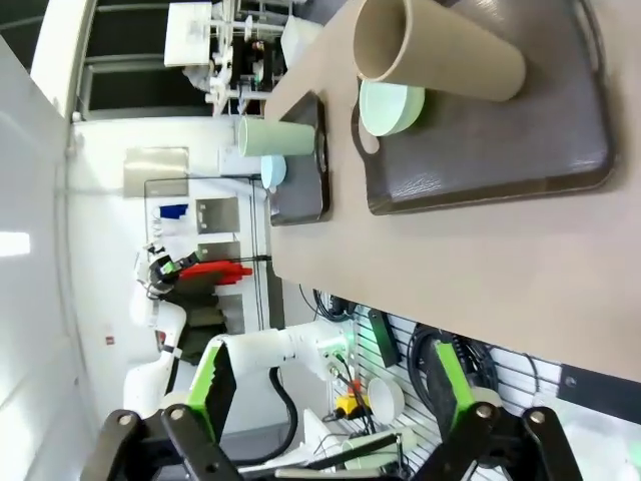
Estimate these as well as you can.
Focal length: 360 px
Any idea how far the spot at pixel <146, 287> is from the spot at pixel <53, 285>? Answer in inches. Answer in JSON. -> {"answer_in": 121.3}
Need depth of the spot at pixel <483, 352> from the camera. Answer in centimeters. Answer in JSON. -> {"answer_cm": 56.0}
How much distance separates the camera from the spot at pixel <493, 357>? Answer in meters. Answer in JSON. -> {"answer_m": 0.547}
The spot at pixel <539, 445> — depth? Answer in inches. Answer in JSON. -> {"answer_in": 2.9}
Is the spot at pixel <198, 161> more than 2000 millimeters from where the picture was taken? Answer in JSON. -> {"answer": true}
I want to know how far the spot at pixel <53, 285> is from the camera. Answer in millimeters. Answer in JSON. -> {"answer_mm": 3054}
